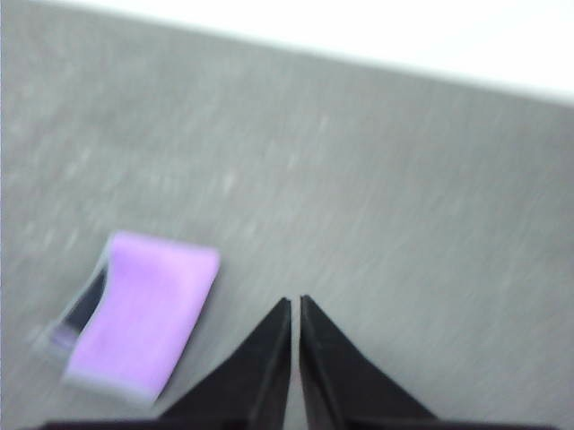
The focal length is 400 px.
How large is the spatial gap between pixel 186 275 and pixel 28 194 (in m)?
0.255

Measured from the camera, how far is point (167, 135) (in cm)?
55.8

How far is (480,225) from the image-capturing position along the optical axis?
1.522 ft

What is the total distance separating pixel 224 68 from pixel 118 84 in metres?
0.167

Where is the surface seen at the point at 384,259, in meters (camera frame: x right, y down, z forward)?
(0.095, 0.048, 0.429)

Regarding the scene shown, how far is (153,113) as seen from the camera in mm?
590

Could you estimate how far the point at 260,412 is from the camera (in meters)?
0.070

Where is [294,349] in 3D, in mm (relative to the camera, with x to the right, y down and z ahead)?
(0, 117, 348)

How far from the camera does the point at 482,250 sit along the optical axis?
0.440 m

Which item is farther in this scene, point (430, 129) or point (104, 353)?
point (430, 129)

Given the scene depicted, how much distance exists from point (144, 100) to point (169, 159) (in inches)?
5.62

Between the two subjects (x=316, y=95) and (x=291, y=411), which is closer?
(x=291, y=411)

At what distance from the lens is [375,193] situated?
0.493 metres

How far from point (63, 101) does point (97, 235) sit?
280mm

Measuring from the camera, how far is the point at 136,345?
0.352 m

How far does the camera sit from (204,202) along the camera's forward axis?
1.570 ft

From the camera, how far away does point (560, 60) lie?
1.984ft

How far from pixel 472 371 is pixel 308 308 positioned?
0.993 feet

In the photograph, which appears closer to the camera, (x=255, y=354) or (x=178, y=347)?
(x=255, y=354)

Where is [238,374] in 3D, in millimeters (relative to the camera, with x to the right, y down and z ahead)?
(-11, 32, 81)

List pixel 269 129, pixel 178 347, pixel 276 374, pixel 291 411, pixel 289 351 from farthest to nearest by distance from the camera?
pixel 269 129
pixel 178 347
pixel 291 411
pixel 289 351
pixel 276 374

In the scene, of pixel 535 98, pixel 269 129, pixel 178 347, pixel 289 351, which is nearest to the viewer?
pixel 289 351

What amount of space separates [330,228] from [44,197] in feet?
1.101
